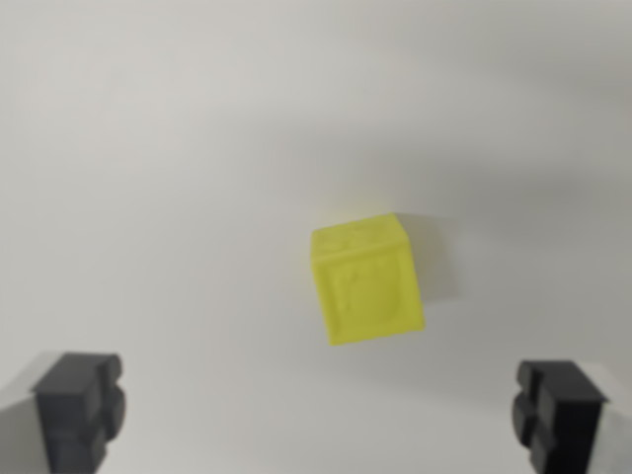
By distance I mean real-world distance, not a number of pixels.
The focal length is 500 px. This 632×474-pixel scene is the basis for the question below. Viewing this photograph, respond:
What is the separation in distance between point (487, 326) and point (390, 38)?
19.0cm

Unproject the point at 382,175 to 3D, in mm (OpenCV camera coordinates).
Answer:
(36, -38, 303)

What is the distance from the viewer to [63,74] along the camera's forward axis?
0.29m

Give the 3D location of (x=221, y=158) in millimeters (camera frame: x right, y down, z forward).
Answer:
(-62, -48, 303)

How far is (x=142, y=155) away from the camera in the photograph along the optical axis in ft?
0.99

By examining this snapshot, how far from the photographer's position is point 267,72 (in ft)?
0.94

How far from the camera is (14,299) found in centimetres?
33.2

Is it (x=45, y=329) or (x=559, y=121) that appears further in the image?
(x=45, y=329)

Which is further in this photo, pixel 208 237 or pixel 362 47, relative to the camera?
pixel 208 237

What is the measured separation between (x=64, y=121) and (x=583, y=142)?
30.6 centimetres

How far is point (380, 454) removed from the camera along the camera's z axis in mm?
361

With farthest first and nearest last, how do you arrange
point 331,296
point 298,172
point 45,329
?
point 45,329 > point 298,172 > point 331,296

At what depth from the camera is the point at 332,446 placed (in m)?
0.36

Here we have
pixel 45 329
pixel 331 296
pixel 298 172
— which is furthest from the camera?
pixel 45 329

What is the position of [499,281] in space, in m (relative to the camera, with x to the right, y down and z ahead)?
(0.112, 0.028, 0.321)

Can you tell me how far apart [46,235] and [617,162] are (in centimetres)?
35.2

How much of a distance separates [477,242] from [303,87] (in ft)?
0.47

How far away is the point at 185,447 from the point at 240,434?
42 millimetres

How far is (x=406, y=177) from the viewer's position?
0.30 m

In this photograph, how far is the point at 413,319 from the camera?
0.900 feet

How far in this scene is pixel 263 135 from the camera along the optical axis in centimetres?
29.8

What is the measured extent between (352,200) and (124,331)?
17.5 centimetres

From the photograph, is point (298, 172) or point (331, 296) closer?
point (331, 296)
